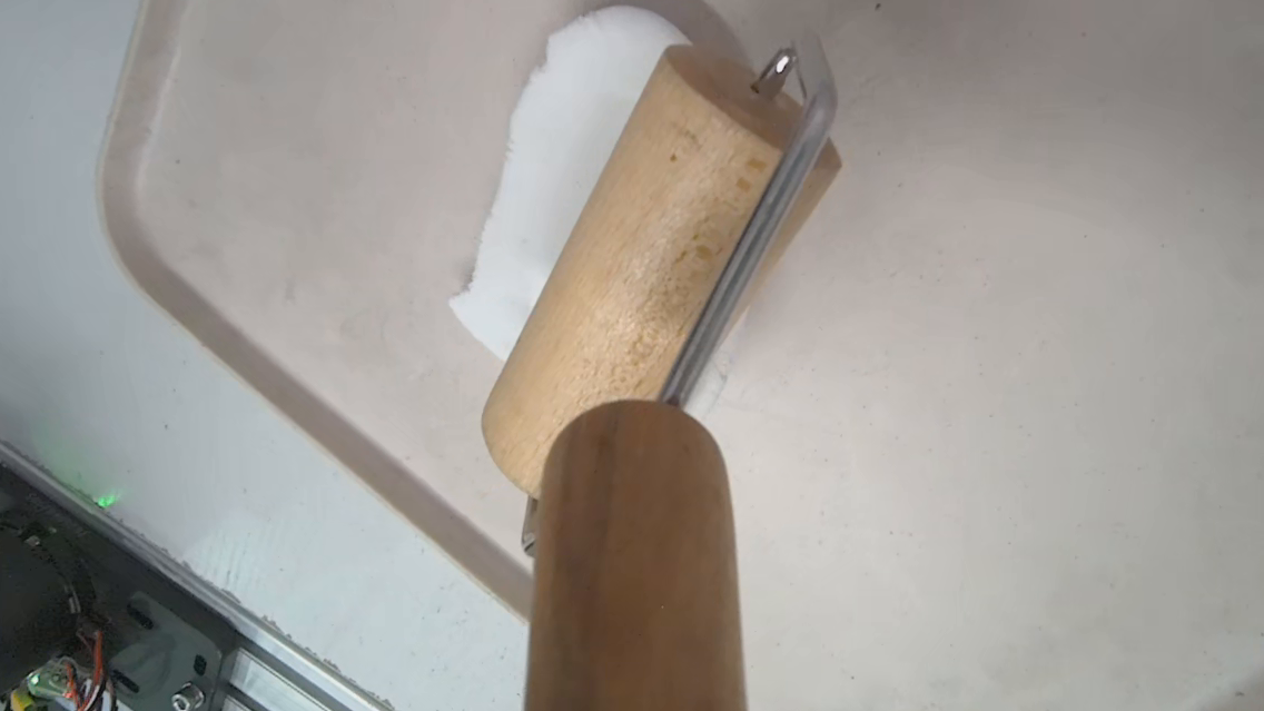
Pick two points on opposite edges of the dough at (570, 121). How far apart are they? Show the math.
Real size ~ 10.6 cm
Edge pixels: (458, 318), (637, 7)
Apparent size = sqrt((637 - 458)**2 + (318 - 7)**2) = 359 px
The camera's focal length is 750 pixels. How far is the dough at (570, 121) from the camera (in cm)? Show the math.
Distance = focal length * real size / apparent size = 750 * 10.6 / 359 = 22.1 cm
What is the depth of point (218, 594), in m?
0.340
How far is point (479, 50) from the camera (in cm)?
22.3
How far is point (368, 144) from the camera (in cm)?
24.4
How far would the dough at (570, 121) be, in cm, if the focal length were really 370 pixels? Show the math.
Distance = focal length * real size / apparent size = 370 * 10.6 / 359 = 10.9 cm
